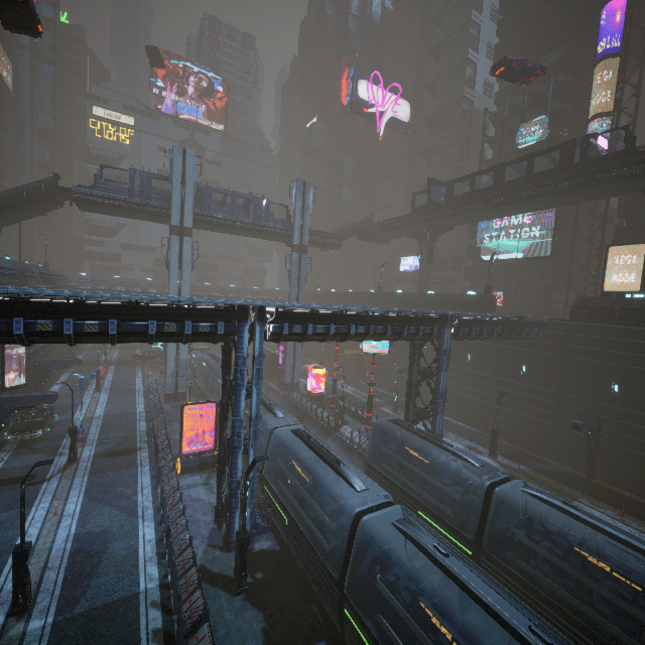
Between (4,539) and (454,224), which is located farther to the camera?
(454,224)

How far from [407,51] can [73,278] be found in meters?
80.0

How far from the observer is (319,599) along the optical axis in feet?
44.1

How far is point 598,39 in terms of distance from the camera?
1347 inches

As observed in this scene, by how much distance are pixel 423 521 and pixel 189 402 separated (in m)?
16.0

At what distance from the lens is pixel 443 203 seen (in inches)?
1495

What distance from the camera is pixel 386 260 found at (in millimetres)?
68750

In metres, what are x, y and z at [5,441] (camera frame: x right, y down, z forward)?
(-24.28, 9.15, 24.70)

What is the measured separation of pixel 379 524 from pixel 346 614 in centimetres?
317

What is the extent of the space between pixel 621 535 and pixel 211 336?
1707 centimetres

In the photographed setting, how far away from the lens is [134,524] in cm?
1702

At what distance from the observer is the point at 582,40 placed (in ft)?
126

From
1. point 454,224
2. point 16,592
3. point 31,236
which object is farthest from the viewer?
point 31,236

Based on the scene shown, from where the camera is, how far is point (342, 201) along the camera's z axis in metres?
79.1

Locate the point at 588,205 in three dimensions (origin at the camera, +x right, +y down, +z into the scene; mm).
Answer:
(32680, -14449, 39688)

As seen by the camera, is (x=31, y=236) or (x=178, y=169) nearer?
(x=178, y=169)

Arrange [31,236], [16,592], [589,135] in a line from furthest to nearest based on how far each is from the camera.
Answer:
[31,236], [589,135], [16,592]

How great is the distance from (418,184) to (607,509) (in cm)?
5624

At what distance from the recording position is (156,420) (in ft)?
96.5

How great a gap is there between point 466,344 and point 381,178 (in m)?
49.9

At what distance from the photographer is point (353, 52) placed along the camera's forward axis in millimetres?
77562

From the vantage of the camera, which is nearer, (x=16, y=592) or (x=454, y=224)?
(x=16, y=592)

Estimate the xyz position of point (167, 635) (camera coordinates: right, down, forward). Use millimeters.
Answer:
(-5603, 11333, 11680)
